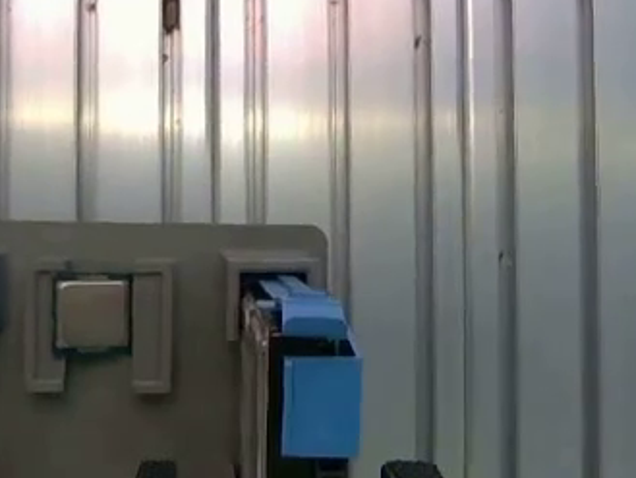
Prompt: I want to know how far the disk near (314,399) is from the camera. Measure in centimeters. Roughly is fine. Say it as you would aloud.
Response: twenty centimetres

Prompt: Out of the point at (410,475) and the point at (578,415), which is closer in?
Response: the point at (410,475)

Prompt: So how far away from us is the point at (611,49) in this picture? Measure in centimeters. Roughly is fine. Say it as you would aloud.
Response: thirty-eight centimetres

Prompt: What distance separates the point at (116,345) from the camera? Measure in centimeters. Roughly is fine. Say it as you would aloud.
Response: thirty-four centimetres

Prompt: how far is it the point at (62,219) to the disk near (314,399)
Measure in centimeters. Roughly is fine. Say it as you would aloud.
Response: nineteen centimetres

Prompt: Say the depth of the point at (91,0). Measure in centimeters. Roughly is fine. Say it as you would aloud.
Response: thirty-five centimetres

